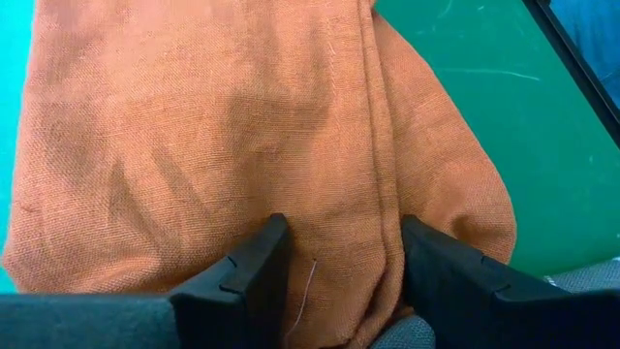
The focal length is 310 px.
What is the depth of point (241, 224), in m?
0.102
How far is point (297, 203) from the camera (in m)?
0.107
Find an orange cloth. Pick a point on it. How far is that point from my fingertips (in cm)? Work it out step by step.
Where the fingertips would meet: at (341, 232), depth ≈ 11.0 cm
Orange cloth: at (242, 145), depth ≈ 10.6 cm
Forward = object depth - fingertip depth = 10.6 - 11.0 = -0.4 cm
Right of the fingertips ≈ -3.4 cm
Down from the fingertips ≈ -3.0 cm
Straight-line distance = √(forward² + right² + down²) = √((-0.4)² + (-3.4)² + (-3.0)²) = 4.6 cm
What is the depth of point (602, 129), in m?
0.167
